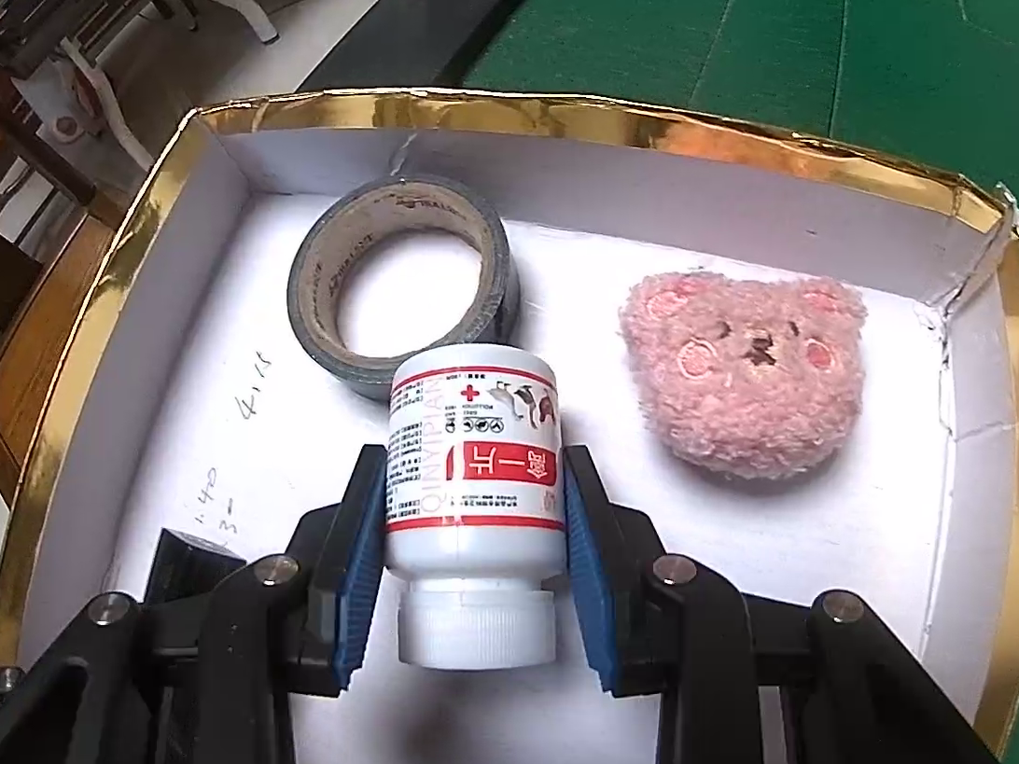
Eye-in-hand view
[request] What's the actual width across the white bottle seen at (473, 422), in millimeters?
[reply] Width-wise, the white bottle seen at (473, 422) comes in at 32 mm.
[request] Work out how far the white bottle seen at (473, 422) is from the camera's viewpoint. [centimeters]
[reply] The white bottle seen at (473, 422) appears at a camera distance of 10 cm.
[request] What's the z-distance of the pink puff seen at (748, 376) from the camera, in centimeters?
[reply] In this image, the depth of the pink puff seen at (748, 376) is roughly 10 cm.
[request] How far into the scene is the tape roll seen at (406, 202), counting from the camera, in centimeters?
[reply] The z-distance from the camera to the tape roll seen at (406, 202) is 15 cm.
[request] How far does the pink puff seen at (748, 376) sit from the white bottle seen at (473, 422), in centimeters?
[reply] The real-world distance between the white bottle seen at (473, 422) and the pink puff seen at (748, 376) is approximately 5 cm.
